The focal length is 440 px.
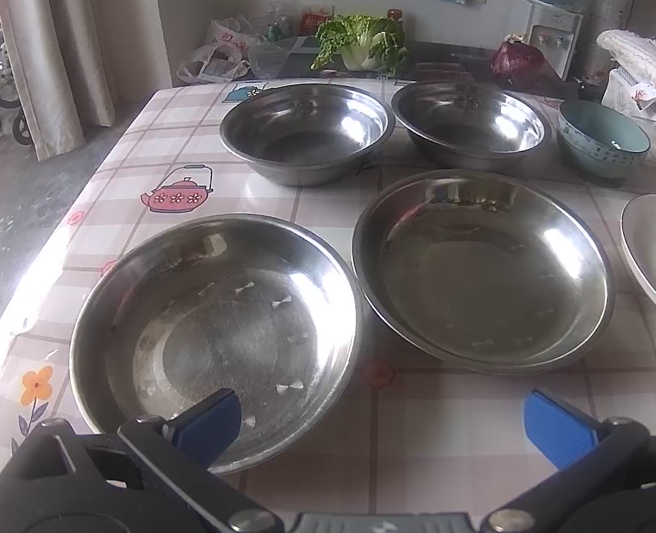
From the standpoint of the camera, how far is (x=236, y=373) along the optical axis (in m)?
0.277

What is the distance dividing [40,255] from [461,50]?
83.0cm

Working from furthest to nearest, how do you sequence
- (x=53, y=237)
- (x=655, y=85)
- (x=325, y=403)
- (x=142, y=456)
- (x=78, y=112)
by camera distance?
(x=78, y=112), (x=655, y=85), (x=53, y=237), (x=325, y=403), (x=142, y=456)

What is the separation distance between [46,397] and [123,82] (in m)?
1.736

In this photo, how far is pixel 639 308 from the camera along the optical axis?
0.297 meters

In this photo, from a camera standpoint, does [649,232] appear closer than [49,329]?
No

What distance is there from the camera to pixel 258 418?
25.5 cm

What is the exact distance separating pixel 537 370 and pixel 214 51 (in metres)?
1.910

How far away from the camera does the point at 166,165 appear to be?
1.469 ft

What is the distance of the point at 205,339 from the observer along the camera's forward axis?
0.295 m

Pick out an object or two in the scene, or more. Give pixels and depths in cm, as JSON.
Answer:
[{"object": "pink-and-white checked cloth", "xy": [320, 207], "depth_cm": 38.7}]

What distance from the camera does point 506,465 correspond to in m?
0.227

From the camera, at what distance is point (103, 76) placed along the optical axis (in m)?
1.406

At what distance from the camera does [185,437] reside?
100 millimetres

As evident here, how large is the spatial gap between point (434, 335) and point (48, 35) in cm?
157.1

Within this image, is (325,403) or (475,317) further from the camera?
(475,317)

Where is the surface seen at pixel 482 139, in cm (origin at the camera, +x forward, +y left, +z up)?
(45.5, -16.9, 14.3)

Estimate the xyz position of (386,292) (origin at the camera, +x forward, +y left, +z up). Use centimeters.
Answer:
(29.8, -3.9, -1.8)
